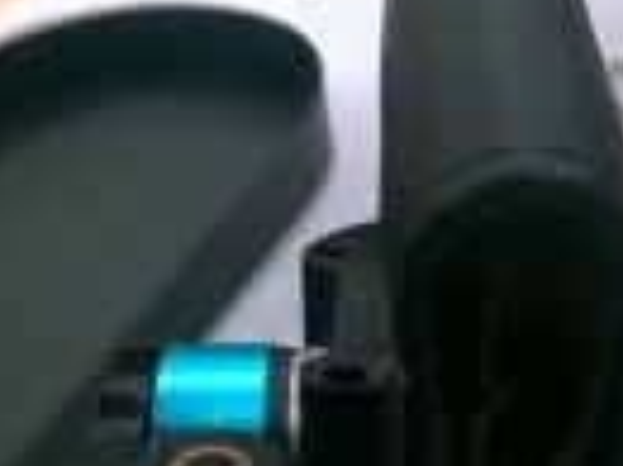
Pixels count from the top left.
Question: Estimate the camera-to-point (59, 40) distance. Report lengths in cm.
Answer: Approximately 42.9 centimeters

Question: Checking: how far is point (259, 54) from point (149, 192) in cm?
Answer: Approximately 7.5 centimeters

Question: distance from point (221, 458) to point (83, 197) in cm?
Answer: Approximately 31.4 centimeters

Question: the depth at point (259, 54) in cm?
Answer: Approximately 41.1 centimeters

